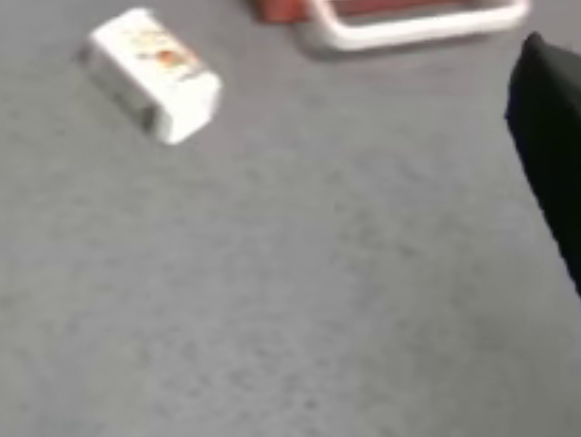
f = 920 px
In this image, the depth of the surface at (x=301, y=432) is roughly 50 centimeters.
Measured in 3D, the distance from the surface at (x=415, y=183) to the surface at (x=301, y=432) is 19 centimeters.
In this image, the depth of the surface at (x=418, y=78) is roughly 66 centimeters.
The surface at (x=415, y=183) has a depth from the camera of 61 centimeters.
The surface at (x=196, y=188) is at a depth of 56 centimeters.
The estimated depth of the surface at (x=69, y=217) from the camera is 53 centimeters.
